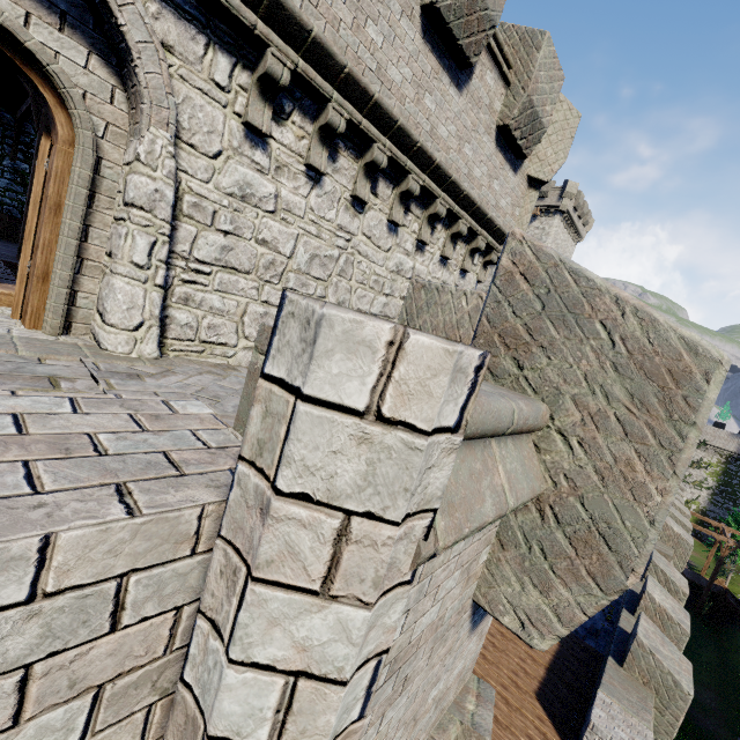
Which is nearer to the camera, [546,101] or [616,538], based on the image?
[616,538]

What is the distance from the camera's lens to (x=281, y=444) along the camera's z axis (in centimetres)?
94

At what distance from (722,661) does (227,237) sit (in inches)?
1716

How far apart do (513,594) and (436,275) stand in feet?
24.3

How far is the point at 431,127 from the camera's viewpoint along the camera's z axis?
654 centimetres

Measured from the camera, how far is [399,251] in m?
7.46

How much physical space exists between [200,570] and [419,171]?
23.4ft

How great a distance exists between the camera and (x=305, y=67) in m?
4.70

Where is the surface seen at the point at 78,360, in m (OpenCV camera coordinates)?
(-2.91, -0.10, 3.69)

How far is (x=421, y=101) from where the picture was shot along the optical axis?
243 inches

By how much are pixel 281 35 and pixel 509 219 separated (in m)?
6.89

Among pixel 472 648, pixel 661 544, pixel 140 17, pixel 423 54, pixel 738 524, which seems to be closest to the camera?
pixel 472 648

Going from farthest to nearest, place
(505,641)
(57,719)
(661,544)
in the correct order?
(661,544), (505,641), (57,719)

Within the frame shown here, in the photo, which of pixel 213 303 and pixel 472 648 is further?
pixel 213 303

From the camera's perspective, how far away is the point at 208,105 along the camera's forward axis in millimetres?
4340

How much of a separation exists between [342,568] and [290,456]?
33 cm

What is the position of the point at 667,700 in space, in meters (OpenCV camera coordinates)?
(6.67, 7.40, 8.29)

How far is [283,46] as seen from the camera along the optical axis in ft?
14.6

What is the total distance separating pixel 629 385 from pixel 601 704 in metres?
9.71

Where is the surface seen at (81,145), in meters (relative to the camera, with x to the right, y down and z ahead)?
(-3.01, -2.35, 3.87)

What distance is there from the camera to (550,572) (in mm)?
2016

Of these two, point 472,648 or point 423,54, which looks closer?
point 472,648

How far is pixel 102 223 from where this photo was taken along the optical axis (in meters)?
4.27
